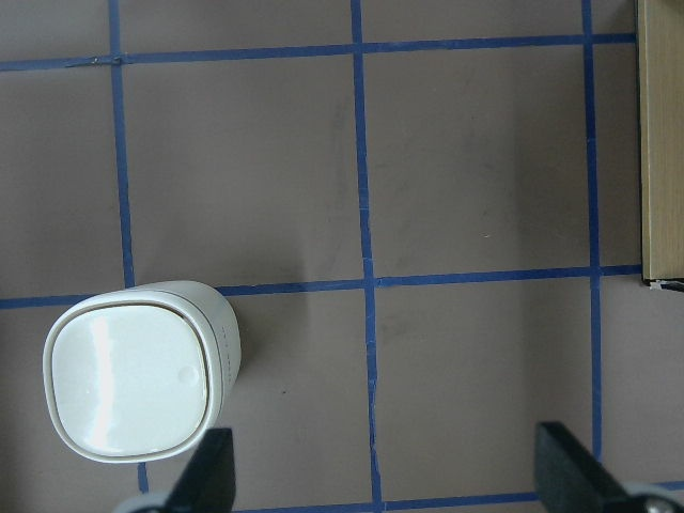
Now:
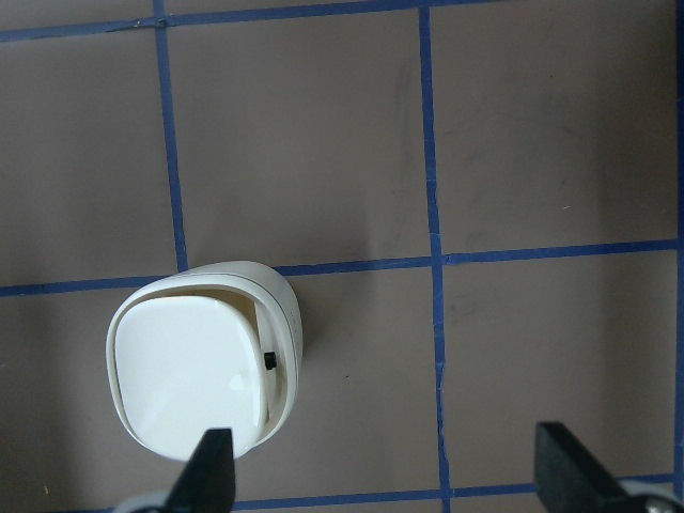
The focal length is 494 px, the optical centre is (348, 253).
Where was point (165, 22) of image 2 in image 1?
[120, 60]
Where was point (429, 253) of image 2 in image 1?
[362, 276]
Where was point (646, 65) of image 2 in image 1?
[558, 109]
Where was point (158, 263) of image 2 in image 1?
[107, 281]
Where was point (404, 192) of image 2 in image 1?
[339, 220]
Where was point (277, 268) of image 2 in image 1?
[218, 288]
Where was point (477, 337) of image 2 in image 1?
[406, 355]
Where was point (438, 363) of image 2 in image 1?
[370, 380]
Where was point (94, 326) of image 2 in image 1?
[43, 341]
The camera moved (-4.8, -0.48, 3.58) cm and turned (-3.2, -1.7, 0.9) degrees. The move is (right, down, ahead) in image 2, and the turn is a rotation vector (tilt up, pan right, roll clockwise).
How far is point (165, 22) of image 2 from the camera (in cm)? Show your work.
Match in image 1: (120, 60)
Lens distortion: small
Corrected for the turn = (120, 60) rotated by (3.2, 1.7, -0.9) degrees = (129, 34)
Shift in x = 129 - 165 = -36 px
Pixels from centre = 129 - 348 = -219 px
Depth = (focal length × move right - pixels from centre × move ahead) / shift = (494 × (-4.8) - (-219) × 3.58) / (-36) = (-2371.2 - (-784.02)) / (-36) = -1587.18 / (-36) = 44.1 cm
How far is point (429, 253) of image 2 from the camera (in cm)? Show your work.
Match in image 1: (362, 276)
Lens distortion: small
Corrected for the turn = (362, 276) rotated by (3.2, 1.7, -0.9) degrees = (377, 248)
Shift in x = 377 - 429 = -52 px
Pixels from centre = 377 - 348 = 29 px
Depth = (focal length × move right - pixels from centre × move ahead) / shift = (494 × (-4.8) - 29 × 3.58) / (-52) = (-2371.2 - 103.82) / (-52) = -2475.02 / (-52) = 47.6 cm
